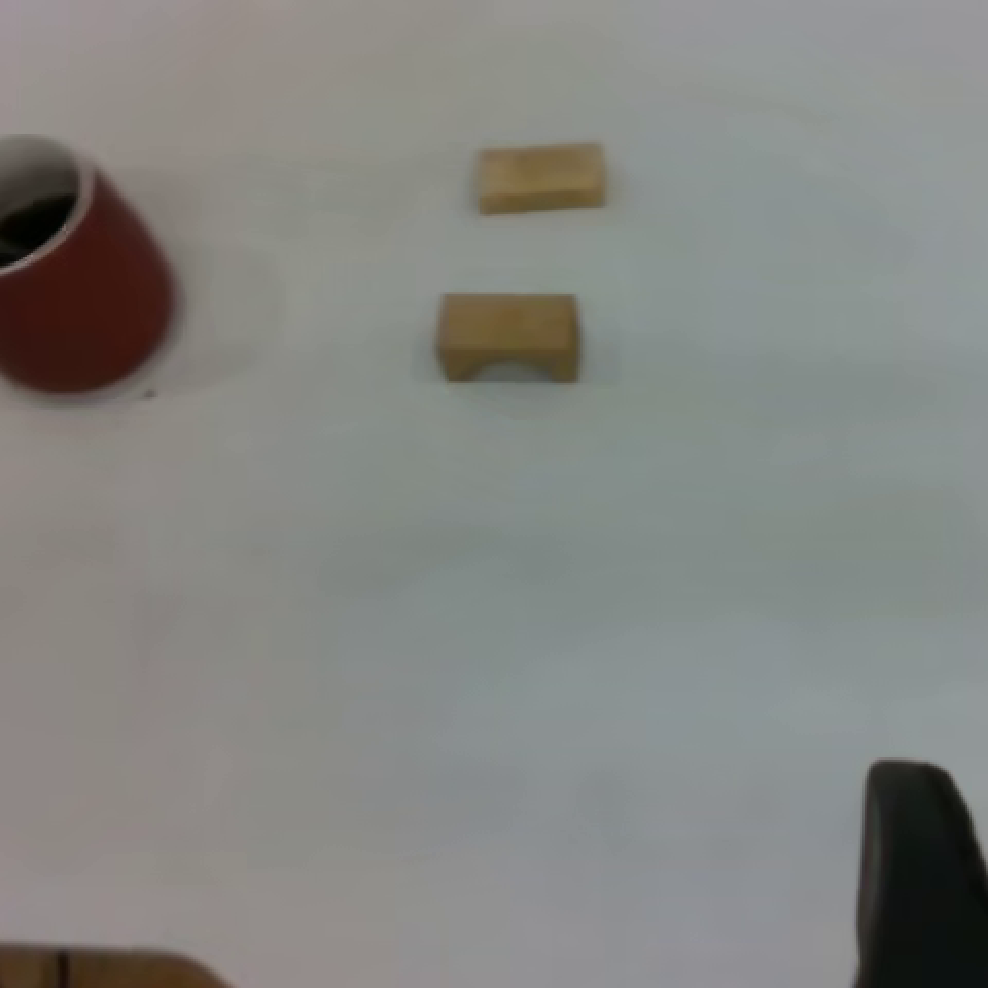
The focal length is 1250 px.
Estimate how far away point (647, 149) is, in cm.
64.9
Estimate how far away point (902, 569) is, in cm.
53.0
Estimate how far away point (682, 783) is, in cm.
49.0
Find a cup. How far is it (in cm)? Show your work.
Pixel: (73, 289)
Opposite edges: (88, 159), (88, 392)
Size in pixels = 392 - 159 = 233 px
True size ~ 10.7 cm
Depth = focal length * true size / size in pixels = 1250 * 10.7 / 233 = 57.4 cm
